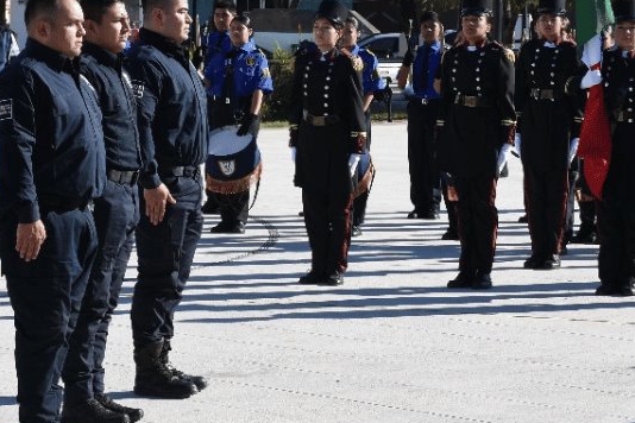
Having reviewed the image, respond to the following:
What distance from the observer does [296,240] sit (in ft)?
55.0

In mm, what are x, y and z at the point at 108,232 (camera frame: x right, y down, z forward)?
(-933, 93, 8489)

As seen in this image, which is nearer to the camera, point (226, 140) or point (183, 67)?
point (183, 67)

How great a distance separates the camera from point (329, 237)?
1383 centimetres

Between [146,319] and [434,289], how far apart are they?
15.1ft

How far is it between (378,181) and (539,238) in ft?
27.4

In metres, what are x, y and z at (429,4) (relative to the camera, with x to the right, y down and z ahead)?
(3.39, -6.26, 57.18)

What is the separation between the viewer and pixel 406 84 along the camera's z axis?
1985 centimetres

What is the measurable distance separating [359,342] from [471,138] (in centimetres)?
309

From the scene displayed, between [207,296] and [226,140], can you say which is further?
[226,140]

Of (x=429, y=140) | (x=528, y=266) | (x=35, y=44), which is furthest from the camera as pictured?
(x=429, y=140)

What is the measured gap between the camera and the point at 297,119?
14435mm

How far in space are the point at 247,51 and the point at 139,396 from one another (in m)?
8.18

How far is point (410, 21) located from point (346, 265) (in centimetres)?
3649

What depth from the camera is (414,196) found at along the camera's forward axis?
19.2 metres

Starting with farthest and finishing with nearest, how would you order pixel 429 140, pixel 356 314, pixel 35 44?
pixel 429 140 → pixel 356 314 → pixel 35 44

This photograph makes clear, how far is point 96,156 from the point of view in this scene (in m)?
7.89

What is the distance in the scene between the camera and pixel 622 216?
13336 mm

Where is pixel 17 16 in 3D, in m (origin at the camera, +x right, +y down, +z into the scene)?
(-8.29, -5.40, 52.28)

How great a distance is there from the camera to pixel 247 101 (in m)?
17.0

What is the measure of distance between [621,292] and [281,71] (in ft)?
76.5

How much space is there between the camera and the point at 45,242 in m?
7.79

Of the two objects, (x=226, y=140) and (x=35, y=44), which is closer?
(x=35, y=44)
